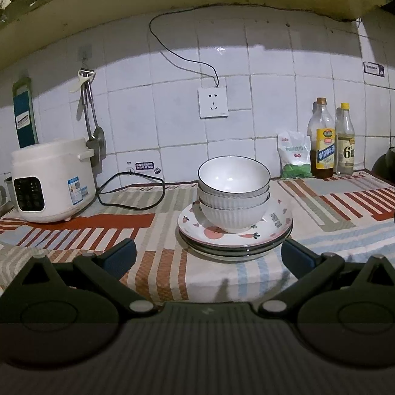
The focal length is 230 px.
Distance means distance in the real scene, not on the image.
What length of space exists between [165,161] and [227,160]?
13.65 inches

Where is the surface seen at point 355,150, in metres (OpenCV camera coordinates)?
(0.582, -0.169, 0.674)

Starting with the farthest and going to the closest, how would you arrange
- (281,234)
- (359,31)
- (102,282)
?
1. (359,31)
2. (281,234)
3. (102,282)

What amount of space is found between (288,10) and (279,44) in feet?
0.475

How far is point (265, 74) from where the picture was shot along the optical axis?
60.2 centimetres

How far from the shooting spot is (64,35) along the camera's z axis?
519mm

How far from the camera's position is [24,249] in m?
0.399

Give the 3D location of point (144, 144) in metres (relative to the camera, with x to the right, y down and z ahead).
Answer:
(-0.169, -0.166, 0.691)

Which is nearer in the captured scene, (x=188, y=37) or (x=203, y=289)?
(x=203, y=289)

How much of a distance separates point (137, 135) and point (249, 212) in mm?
489

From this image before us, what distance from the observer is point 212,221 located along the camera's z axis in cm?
36.1

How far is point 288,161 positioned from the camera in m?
0.661

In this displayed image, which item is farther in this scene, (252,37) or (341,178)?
(341,178)

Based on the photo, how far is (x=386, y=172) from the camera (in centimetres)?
60.6

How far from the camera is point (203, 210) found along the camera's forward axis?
0.365 meters

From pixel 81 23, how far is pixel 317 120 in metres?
0.814

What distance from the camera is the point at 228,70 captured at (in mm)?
601
